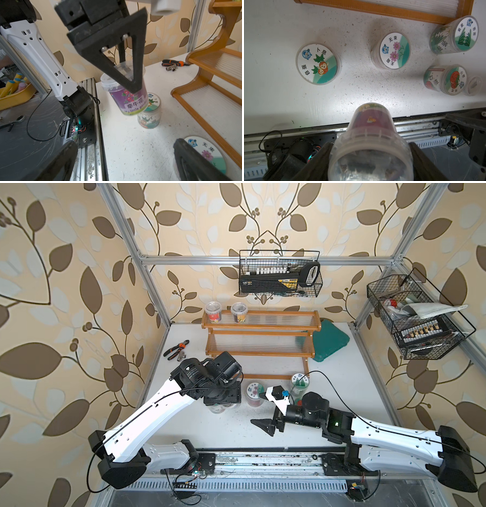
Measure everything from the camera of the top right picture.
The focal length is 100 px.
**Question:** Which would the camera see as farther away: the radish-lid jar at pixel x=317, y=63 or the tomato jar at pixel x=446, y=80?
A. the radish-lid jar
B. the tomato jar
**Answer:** B.

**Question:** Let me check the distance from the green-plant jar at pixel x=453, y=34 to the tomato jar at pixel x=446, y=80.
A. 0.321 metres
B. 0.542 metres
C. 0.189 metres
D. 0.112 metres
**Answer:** D.

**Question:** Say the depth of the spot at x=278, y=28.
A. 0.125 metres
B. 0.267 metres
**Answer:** B.

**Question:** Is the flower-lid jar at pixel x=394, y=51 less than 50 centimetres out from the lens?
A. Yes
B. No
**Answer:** A.

